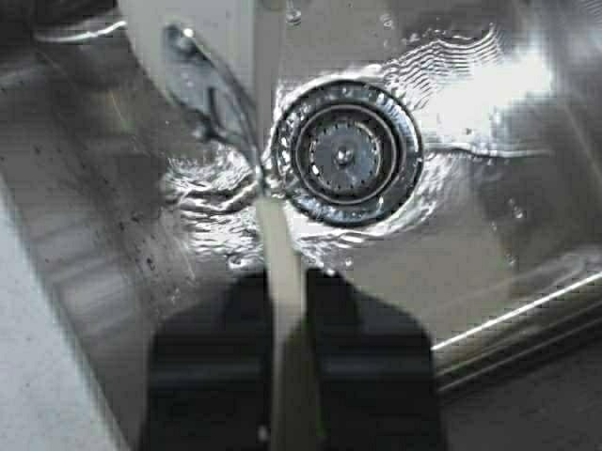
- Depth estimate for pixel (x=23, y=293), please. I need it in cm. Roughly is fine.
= 28
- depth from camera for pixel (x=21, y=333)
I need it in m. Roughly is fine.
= 0.27
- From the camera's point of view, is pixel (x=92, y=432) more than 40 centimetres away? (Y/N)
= N
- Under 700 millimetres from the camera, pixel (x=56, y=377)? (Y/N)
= Y
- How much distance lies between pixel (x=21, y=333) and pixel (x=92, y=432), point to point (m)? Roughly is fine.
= 0.05
